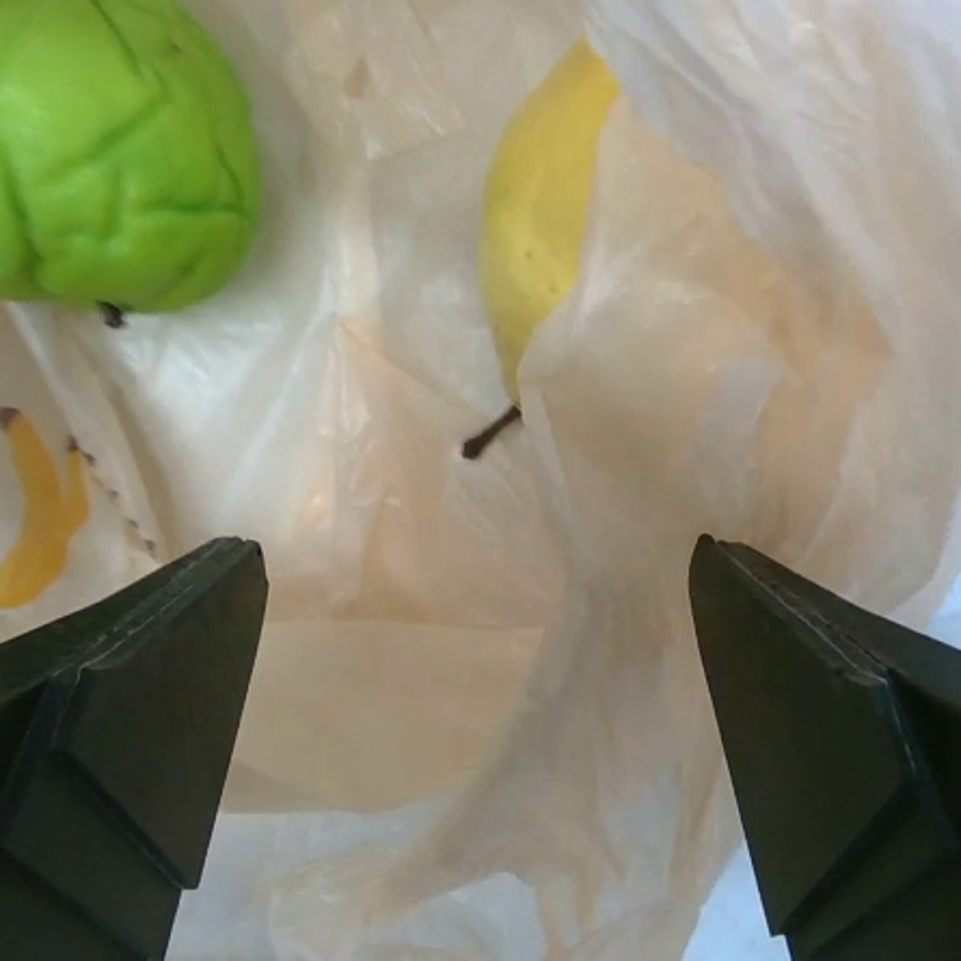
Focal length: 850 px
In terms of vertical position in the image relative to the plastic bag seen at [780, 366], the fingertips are further down.
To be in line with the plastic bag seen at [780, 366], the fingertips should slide 66 millimetres to the right.
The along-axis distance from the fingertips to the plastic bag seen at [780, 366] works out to 43 millimetres.
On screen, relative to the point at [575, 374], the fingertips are lower.
